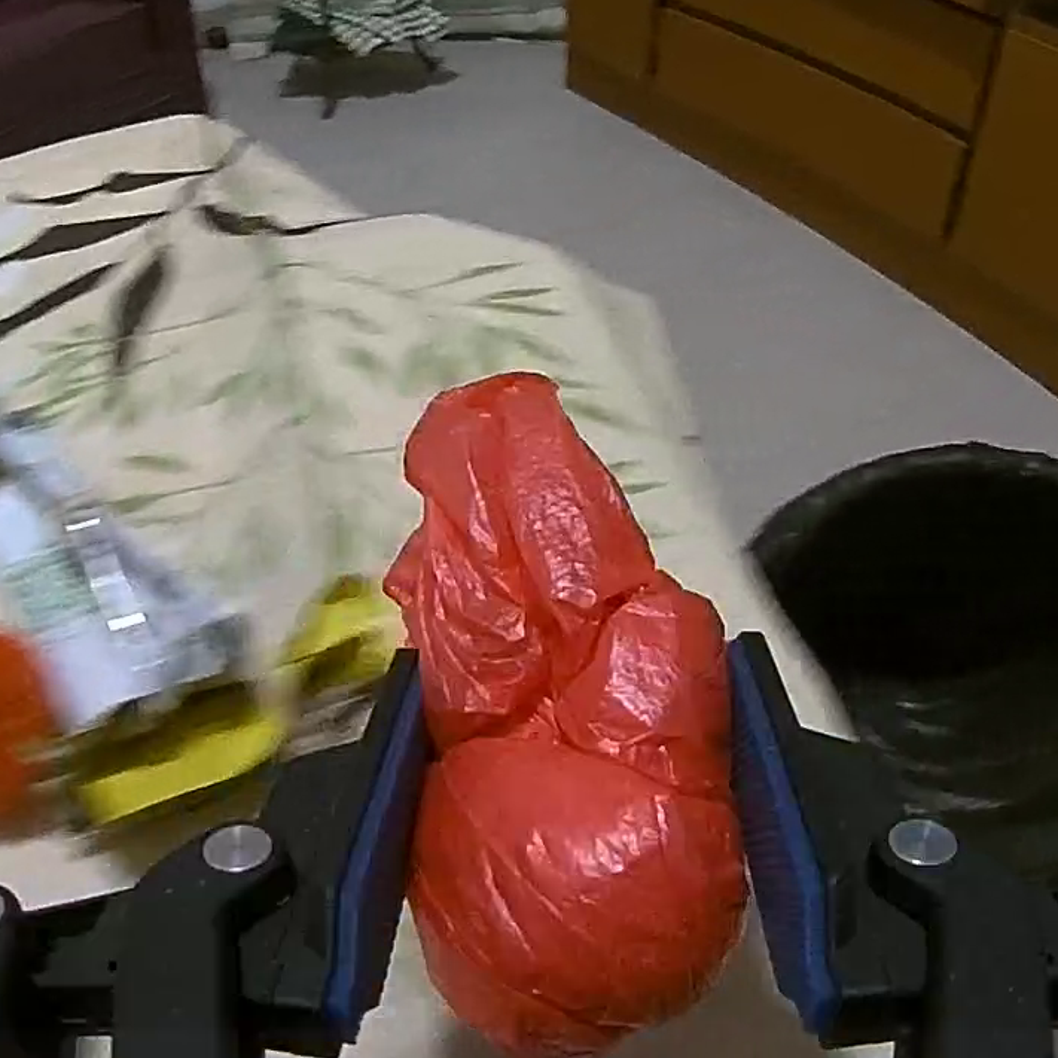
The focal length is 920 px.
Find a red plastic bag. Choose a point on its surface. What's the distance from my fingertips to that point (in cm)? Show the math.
Where the fingertips would meet: pixel (574, 685), depth: about 13.1 cm
Red plastic bag: pixel (575, 893), depth: about 8.6 cm
Ahead = object depth - fingertip depth = 8.6 - 13.1 = -4.5 cm
Right of the fingertips: about 0.0 cm
Down from the fingertips: about 1.1 cm
Distance = sqrt(ahead^2 + right^2 + down^2) = sqrt((-4.5)^2 + 0.0^2 + 1.1^2) = 4.6 cm
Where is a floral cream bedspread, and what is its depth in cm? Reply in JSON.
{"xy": [235, 350], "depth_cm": 27.5}
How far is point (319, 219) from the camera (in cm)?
37.3
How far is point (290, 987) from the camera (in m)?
0.063
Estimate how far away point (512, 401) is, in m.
0.131
